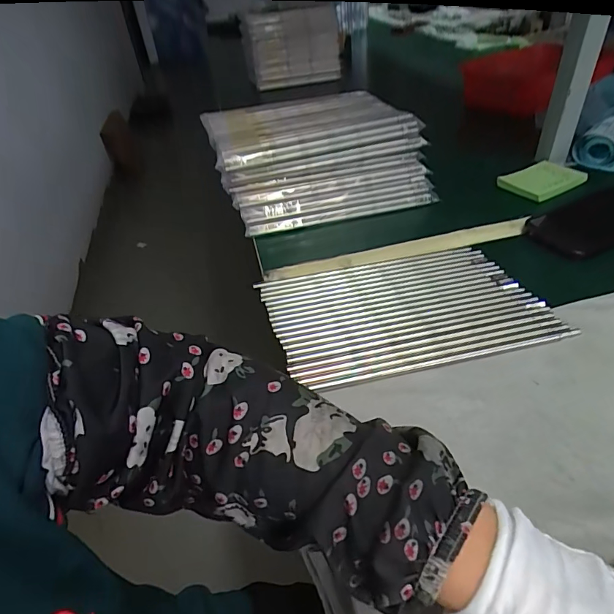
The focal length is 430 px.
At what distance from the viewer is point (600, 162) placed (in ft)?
2.096

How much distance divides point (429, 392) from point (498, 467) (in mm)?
72

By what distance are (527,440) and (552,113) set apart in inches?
20.58

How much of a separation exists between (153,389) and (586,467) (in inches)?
10.73

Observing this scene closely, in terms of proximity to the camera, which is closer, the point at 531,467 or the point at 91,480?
the point at 91,480

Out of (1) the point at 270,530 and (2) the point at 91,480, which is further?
(1) the point at 270,530

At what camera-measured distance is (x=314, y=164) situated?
546 millimetres

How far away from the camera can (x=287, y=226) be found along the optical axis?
1.831 feet

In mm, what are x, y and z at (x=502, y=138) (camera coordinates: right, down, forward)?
(398, -343, 877)

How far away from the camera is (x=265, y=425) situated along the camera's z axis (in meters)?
0.207

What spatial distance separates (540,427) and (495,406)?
1.23 inches

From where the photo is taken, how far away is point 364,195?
0.573m

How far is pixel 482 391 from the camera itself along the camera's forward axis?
33.0 centimetres

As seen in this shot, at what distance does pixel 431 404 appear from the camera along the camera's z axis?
0.326 metres

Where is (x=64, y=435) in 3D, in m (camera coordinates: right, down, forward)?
(-0.104, 0.055, 0.184)

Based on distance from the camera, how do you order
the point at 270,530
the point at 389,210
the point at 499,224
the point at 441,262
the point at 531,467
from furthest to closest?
the point at 389,210 > the point at 499,224 > the point at 441,262 > the point at 531,467 > the point at 270,530

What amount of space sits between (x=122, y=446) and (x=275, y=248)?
387mm

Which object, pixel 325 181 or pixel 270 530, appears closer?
pixel 270 530

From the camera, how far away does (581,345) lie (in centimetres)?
36.1

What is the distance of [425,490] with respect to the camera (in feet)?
0.619

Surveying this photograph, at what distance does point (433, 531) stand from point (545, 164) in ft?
2.042

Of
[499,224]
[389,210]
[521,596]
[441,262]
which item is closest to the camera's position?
[521,596]

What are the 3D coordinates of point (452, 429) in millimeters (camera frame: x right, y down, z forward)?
(104, 87, 306)
